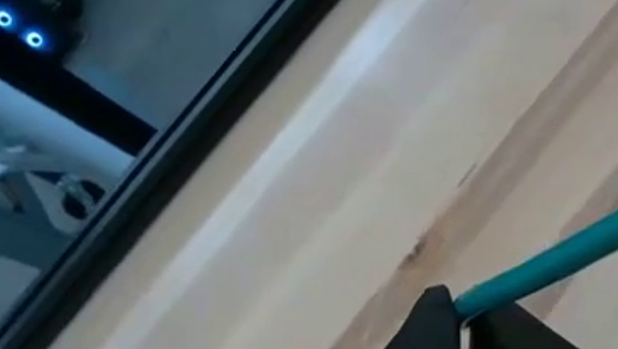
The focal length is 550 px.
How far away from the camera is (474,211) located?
204 mm

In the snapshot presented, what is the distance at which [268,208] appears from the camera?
0.269m

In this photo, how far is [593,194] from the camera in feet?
0.589

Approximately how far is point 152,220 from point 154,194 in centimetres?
1.4

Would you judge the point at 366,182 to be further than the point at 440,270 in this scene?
Yes

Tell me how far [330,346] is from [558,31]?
6.30 inches

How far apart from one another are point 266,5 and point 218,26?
1.696 meters

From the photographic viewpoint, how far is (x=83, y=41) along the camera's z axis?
2.465 meters

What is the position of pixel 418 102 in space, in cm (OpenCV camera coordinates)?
(5.0, -3.3, 24.5)

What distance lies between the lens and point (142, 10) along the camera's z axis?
229.7 centimetres

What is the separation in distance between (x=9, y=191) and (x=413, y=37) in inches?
46.60

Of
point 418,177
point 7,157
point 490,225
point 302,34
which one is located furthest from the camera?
point 7,157

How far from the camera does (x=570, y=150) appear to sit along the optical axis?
192mm

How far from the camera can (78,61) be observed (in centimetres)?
240.6

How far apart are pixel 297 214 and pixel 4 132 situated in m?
1.280

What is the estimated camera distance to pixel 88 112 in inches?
53.62

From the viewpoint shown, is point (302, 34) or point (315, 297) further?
point (302, 34)

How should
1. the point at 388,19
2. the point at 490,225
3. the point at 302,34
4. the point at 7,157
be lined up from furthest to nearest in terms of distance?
the point at 7,157
the point at 302,34
the point at 388,19
the point at 490,225

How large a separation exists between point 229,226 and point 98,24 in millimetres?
2400

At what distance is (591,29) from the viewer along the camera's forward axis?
0.210m

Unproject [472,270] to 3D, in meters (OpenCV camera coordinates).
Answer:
(0.060, 0.035, 0.193)

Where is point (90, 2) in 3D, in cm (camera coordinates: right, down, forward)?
(-92.3, -73.2, 261.1)

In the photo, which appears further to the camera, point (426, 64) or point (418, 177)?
point (426, 64)
